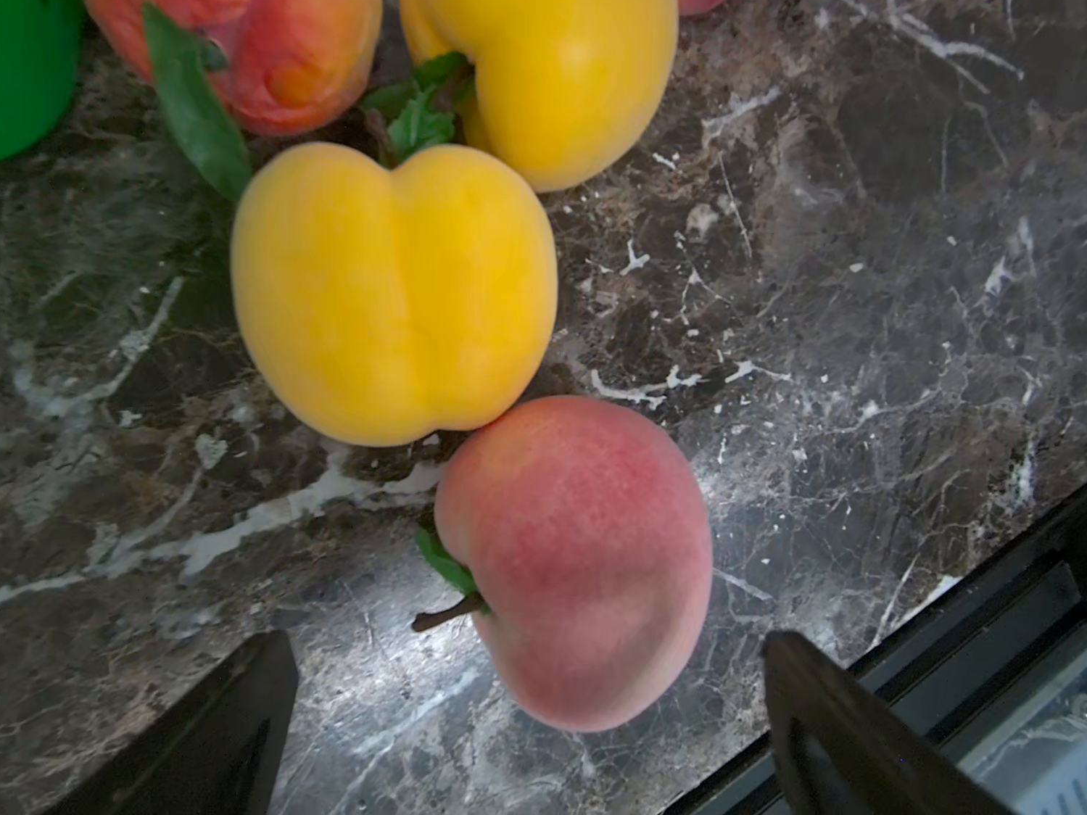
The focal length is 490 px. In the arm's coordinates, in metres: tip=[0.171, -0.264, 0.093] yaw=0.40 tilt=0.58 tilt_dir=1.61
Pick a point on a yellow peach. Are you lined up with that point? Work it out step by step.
Yellow peach: pixel (391, 291)
Spot straight below the gripper: (509, 619)
Error right in the picture ≈ -0.026 m
Error up in the picture ≈ 0.069 m
Picture right, in the arm's axes = (cos(yaw), sin(yaw)) = (cos(0.40), sin(0.40)) = (0.921, 0.389)
Picture up, in the arm's axes = (-sin(yaw), cos(yaw)) = (-0.389, 0.921)
Move = error right × picture right + error up × picture up = -0.026 × (0.921, 0.389) + 0.069 × (-0.389, 0.921) = (-0.051, 0.053) m
Goal = tip + move = (0.171, -0.264) + (-0.051, 0.053) = (0.120, -0.211) m
Distance to move = √((-0.051)² + 0.053²) = 0.074 m
Lined up (within 0.02 m)? 0.074 ≥ 0.02, so no
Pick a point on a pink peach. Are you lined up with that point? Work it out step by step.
Pink peach: pixel (576, 562)
Spot straight below the gripper: (509, 619)
Error right in the picture ≈ 0.014 m
Error up in the picture ≈ 0.013 m
Picture right, in the arm's axes = (cos(yaw), sin(yaw)) = (cos(0.40), sin(0.40)) = (0.921, 0.389)
Picture up, in the arm's axes = (-sin(yaw), cos(yaw)) = (-0.389, 0.921)
Move = error right × picture right + error up × picture up = 0.014 × (0.921, 0.389) + 0.013 × (-0.389, 0.921) = (0.008, 0.017) m
Goal = tip + move = (0.171, -0.264) + (0.008, 0.017) = (0.179, -0.247) m
Distance to move = √(0.008² + 0.017²) = 0.019 m
Lined up (within 0.02 m)? 0.019 < 0.02, so yes
